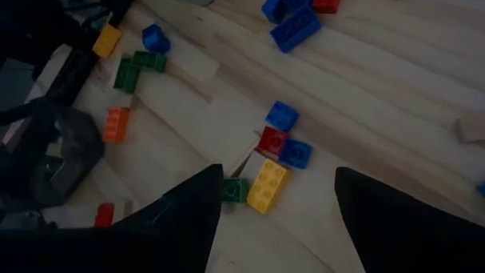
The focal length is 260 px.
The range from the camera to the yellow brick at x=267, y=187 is 0.332 m.
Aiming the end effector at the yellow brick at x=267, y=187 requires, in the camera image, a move down.
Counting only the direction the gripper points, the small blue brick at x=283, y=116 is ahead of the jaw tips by 0.231 m.
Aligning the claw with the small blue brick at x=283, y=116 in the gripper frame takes 0.023 m right and 0.048 m down.
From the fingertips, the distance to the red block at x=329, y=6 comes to 0.316 m.
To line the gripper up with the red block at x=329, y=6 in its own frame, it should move 0.086 m right and 0.090 m up.
